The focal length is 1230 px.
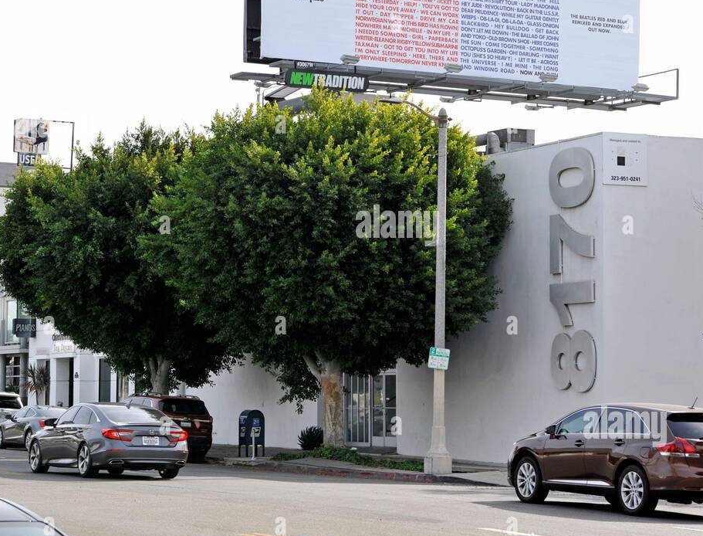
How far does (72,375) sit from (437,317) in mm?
35601

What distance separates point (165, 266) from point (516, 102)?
15.5 m

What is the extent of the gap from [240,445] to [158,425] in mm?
9957

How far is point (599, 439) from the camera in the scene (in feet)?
59.5

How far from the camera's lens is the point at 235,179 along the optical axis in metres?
29.5

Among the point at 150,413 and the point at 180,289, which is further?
the point at 180,289

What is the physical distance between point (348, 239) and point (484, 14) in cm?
1565

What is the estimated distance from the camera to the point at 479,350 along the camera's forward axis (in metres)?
33.1

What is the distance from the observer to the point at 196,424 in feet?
108

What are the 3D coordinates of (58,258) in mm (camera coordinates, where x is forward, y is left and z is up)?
(37541, 8831, 292)

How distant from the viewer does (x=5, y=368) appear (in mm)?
68153

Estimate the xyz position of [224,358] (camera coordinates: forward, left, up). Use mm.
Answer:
(41515, 4233, -3035)

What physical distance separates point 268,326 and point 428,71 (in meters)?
13.7

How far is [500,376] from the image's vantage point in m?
32.1

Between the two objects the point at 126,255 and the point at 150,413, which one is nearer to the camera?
the point at 150,413

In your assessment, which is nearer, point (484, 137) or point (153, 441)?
point (153, 441)

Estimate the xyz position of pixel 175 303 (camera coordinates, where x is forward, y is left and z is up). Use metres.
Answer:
(38.39, 5.44, -1.08)

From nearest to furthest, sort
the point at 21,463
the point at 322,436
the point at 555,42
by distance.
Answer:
the point at 21,463
the point at 322,436
the point at 555,42

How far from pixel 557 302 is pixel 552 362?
1494 mm

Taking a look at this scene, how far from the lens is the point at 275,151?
1151 inches

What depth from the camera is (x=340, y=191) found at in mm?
28677

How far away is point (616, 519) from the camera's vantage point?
16.9 m

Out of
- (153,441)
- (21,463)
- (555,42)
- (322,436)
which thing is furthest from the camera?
(555,42)
